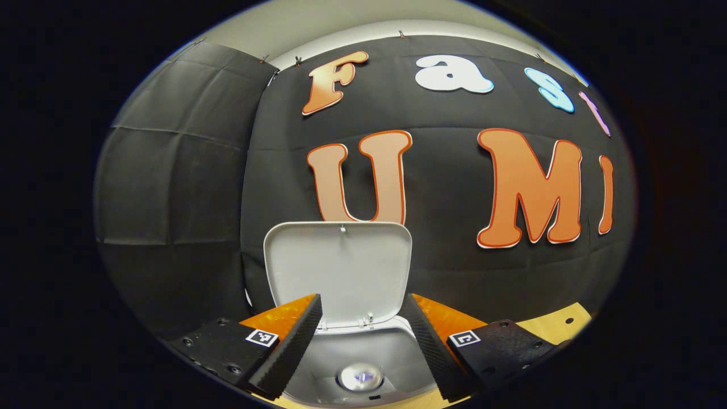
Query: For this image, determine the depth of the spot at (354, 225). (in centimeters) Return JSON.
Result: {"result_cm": 22.8}
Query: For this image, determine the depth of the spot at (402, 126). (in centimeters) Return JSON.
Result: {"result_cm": 44.4}
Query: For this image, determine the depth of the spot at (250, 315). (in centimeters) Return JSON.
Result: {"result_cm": 55.0}
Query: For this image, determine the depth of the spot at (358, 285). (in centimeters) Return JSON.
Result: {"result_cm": 24.8}
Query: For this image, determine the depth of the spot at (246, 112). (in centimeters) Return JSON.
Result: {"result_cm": 57.9}
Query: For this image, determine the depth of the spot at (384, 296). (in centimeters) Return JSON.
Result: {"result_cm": 26.5}
